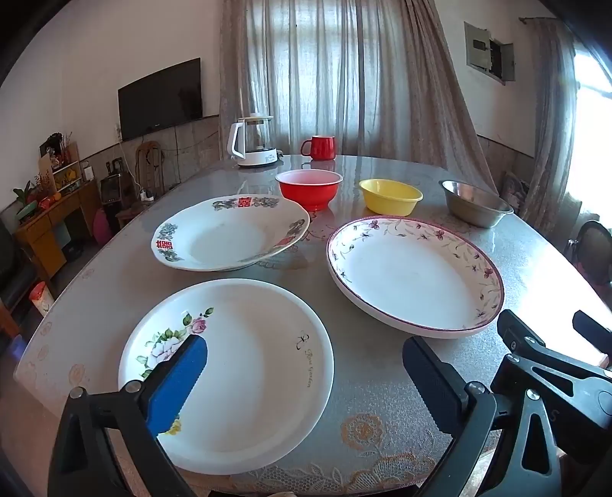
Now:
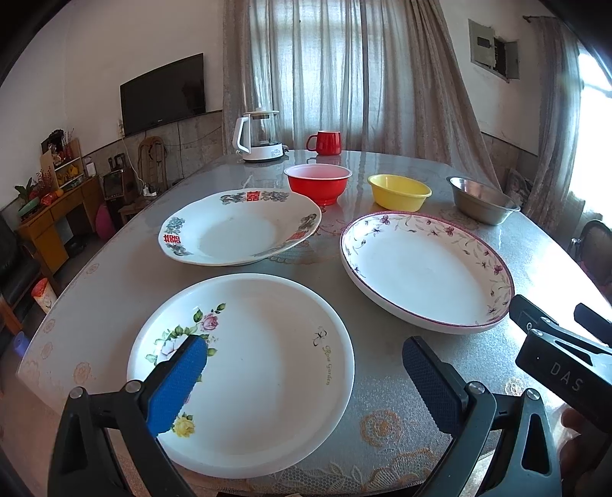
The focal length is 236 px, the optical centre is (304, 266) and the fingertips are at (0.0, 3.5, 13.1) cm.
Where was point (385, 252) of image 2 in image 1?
[372, 257]
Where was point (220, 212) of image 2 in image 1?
[212, 218]
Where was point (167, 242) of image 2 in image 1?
[159, 247]
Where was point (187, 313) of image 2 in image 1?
[177, 317]
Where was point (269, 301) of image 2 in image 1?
[254, 306]
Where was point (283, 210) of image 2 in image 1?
[272, 216]
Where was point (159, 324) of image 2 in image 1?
[149, 327]
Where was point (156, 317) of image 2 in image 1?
[147, 320]
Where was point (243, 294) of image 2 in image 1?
[230, 299]
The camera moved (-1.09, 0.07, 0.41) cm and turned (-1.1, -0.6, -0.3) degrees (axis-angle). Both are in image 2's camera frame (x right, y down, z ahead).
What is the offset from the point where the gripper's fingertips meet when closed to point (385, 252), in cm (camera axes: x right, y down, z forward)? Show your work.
Same point in image 1: (372, 257)
Lens distortion: too large to triangulate
Depth ≈ 26.1 cm
Right of the camera ≈ 9.4 cm
Down from the camera ≈ -1.6 cm
From the fingertips = (right, down, depth) - fingertips = (9.4, -1.6, 26.1) - (0.0, 3.5, 13.1) = (9.4, -5.1, 13.0) cm
Is that point where the fingertips would close? no
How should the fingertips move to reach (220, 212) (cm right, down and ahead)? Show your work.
Same point in image 1: (212, 218)
Lens distortion: small
Without the rotation = (212, 218) rotated by (1.1, 0.6, 0.3) degrees = (215, 213)
Disparity in x = 215 - 220 = -5 px, too small to triangulate
Depth ≈ 32.3 cm
Right of the camera ≈ -12.2 cm
Down from the camera ≈ -7.9 cm
From the fingertips = (right, down, depth) - fingertips = (-12.2, -7.9, 32.3) - (0.0, 3.5, 13.1) = (-12.2, -11.4, 19.2) cm
Is that point where the fingertips would close? no
